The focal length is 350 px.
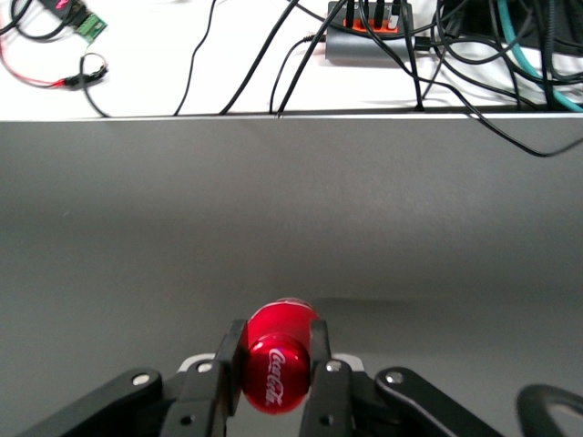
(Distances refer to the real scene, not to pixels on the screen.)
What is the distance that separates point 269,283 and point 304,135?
0.165 metres

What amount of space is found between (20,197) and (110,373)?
0.723 feet

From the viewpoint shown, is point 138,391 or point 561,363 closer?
point 138,391

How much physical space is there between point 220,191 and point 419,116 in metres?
0.233

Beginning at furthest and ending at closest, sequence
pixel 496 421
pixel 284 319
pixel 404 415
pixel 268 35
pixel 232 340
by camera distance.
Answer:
pixel 268 35 → pixel 496 421 → pixel 284 319 → pixel 232 340 → pixel 404 415

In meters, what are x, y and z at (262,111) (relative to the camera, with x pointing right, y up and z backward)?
(-0.037, 0.122, -0.397)

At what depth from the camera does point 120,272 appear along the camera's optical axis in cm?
37.4

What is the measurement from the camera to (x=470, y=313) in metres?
0.357

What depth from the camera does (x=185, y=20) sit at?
0.416 metres

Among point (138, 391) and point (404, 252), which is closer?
point (138, 391)

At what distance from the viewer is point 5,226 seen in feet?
1.263

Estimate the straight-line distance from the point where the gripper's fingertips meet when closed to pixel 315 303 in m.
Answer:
0.213

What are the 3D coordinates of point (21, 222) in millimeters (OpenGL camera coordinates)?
(-304, -4, -385)

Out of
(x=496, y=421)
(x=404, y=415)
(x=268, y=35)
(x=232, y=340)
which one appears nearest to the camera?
(x=404, y=415)

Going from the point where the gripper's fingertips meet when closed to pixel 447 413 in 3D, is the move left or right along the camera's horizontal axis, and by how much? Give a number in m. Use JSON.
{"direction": "right", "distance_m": 0.047}

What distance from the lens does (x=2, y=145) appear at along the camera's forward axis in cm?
39.7

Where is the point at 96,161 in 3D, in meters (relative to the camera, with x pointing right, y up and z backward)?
(-0.224, 0.064, -0.390)

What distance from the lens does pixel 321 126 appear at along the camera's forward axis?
1.266ft

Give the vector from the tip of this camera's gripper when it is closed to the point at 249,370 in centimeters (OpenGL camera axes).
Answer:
(-0.8, -0.5, 2.0)

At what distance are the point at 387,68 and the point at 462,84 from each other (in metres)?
0.085

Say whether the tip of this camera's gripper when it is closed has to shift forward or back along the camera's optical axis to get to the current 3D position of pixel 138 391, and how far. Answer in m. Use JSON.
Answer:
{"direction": "back", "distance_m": 0.055}

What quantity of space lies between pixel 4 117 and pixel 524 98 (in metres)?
0.595

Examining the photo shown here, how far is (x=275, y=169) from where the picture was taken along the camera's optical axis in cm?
38.2

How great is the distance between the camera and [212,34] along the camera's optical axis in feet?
1.351

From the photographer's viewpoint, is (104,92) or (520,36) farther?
(104,92)

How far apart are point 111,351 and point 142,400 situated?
0.314 m

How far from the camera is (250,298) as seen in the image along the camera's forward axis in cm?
36.6
